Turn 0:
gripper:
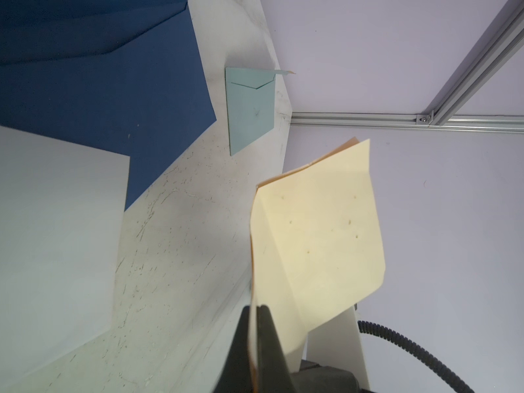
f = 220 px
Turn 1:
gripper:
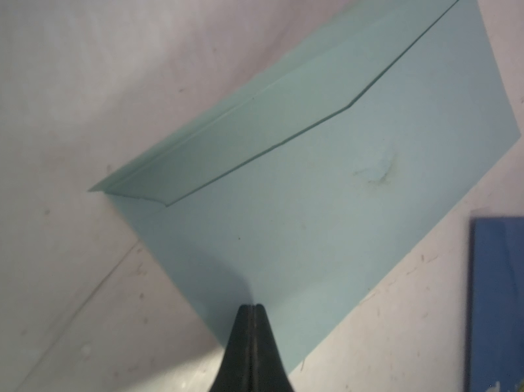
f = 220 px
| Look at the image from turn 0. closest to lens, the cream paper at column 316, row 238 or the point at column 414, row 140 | The cream paper at column 316, row 238 |
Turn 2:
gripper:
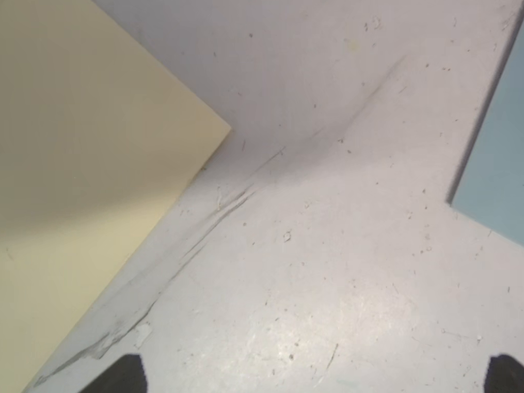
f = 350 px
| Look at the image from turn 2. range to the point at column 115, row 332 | 6.7 inches |
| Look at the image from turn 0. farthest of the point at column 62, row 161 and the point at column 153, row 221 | The point at column 153, row 221 |
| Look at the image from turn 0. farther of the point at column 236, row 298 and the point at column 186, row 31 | The point at column 236, row 298 |
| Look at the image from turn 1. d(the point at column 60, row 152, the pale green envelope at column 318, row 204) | 4.2 inches |
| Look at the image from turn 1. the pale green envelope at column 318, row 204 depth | 4.3 inches |
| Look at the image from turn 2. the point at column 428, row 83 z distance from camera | 6.9 inches |
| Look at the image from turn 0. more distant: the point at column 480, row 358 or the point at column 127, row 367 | The point at column 480, row 358 |
